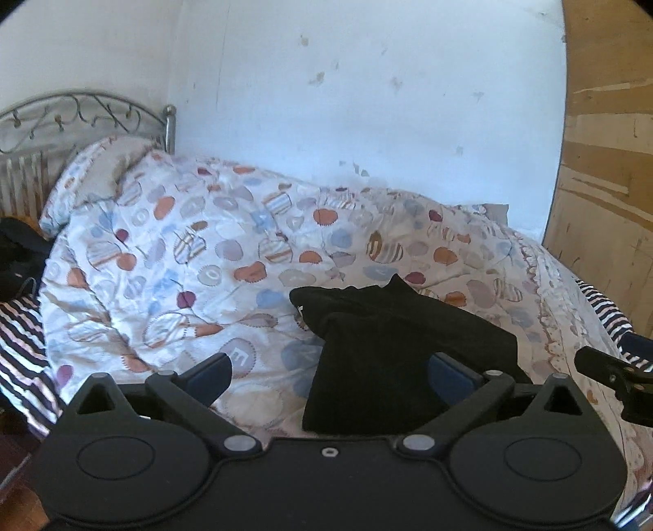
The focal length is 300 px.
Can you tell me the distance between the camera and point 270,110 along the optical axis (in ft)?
4.877

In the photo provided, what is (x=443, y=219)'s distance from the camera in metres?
0.797

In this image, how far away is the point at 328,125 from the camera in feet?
4.841

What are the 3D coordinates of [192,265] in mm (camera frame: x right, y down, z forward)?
(-259, -29, 533)

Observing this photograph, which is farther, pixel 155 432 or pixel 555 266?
pixel 555 266

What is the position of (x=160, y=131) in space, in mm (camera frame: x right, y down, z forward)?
(-1053, -928, 1517)

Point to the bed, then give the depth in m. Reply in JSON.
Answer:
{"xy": [172, 262], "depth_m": 0.543}

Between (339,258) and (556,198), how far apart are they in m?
1.459

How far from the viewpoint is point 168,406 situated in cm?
7.3

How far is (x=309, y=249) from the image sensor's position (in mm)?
677

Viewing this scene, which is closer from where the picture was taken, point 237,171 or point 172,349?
point 172,349

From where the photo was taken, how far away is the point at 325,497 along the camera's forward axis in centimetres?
4.4

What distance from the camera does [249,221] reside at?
65.6 centimetres

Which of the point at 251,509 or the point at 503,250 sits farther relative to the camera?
the point at 503,250

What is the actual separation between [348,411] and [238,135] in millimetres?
1707

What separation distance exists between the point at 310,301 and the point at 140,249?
0.417 meters

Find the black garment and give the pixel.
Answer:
(402, 351)

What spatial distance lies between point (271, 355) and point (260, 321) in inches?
2.57

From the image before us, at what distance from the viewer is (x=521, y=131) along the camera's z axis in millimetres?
1268
